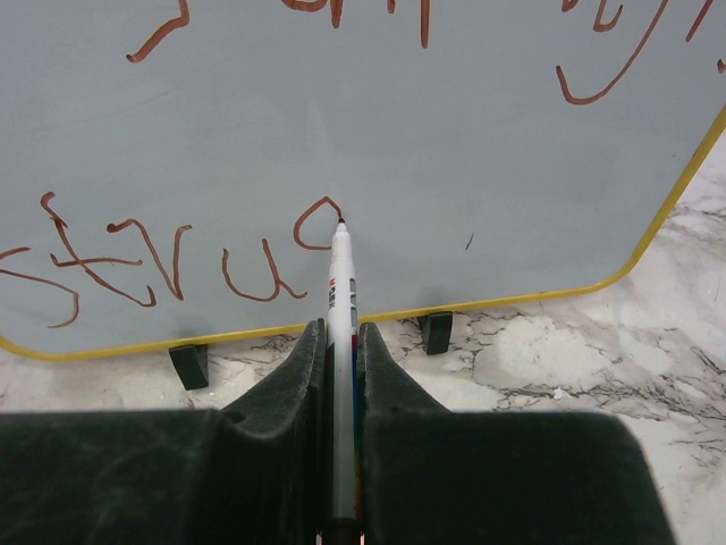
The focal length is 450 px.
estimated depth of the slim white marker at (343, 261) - 169mm
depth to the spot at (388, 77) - 147mm
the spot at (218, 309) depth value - 221mm
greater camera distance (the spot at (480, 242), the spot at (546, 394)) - The spot at (546, 394)
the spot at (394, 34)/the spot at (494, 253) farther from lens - The spot at (494, 253)
